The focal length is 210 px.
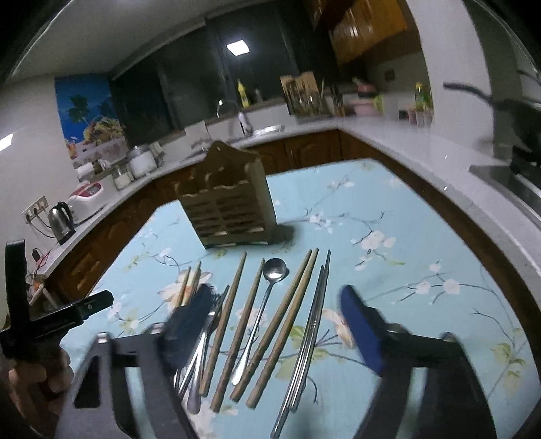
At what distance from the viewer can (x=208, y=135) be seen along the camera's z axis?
172.9 centimetres

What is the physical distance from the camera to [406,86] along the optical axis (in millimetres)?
907

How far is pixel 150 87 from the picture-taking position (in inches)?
61.67

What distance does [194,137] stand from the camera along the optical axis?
1730 mm

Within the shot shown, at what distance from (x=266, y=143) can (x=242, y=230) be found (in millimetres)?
1055

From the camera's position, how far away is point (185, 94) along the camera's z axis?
64.70 inches

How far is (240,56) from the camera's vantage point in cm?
142.4

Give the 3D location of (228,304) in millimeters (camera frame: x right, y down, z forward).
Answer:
(-61, 97, 260)

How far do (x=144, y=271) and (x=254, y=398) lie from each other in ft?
1.16

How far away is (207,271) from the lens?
33.3cm

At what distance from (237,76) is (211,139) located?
685mm

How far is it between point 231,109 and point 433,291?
191.2cm

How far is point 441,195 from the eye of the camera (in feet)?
1.00

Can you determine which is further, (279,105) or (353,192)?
(279,105)

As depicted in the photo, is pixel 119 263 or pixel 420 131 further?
pixel 420 131

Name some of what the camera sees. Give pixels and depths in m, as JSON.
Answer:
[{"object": "spoon", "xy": [276, 270], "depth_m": 0.281}]

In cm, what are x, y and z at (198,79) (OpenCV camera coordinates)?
(-75.5, -151.9, 155.8)

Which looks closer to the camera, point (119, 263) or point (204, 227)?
point (204, 227)
